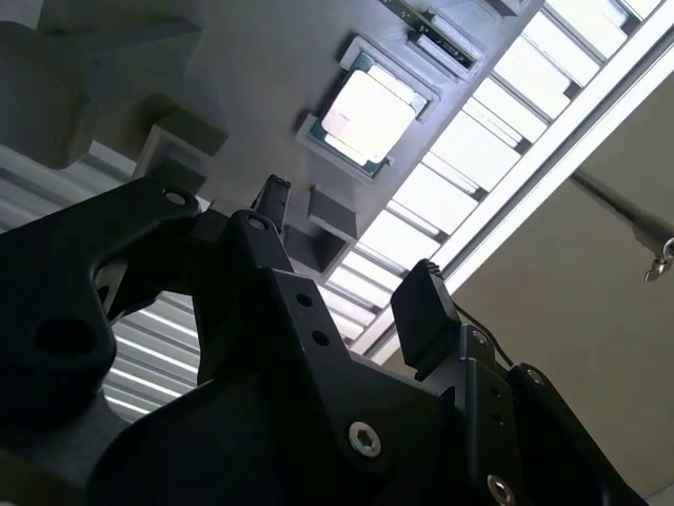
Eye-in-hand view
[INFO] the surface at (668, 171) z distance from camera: 114.3 cm
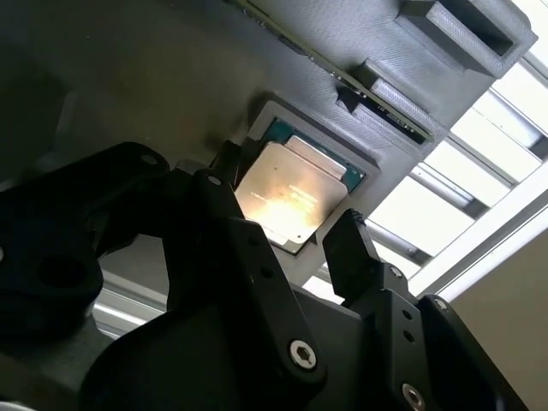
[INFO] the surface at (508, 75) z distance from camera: 14.1 cm
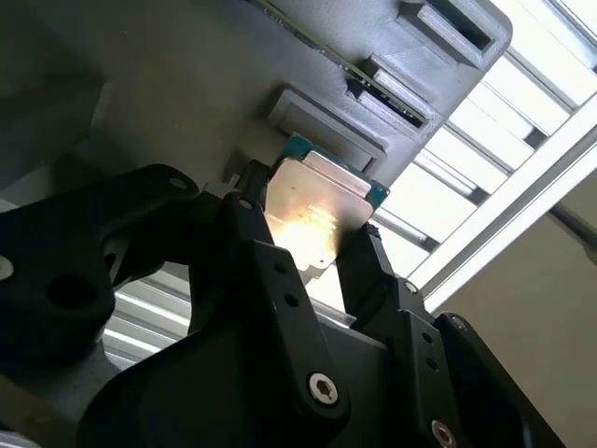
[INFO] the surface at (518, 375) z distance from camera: 163.2 cm
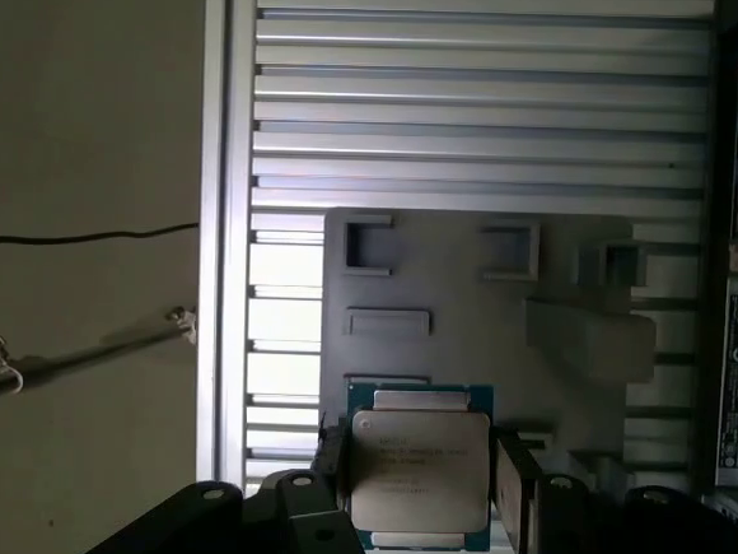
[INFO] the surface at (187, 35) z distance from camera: 119.2 cm
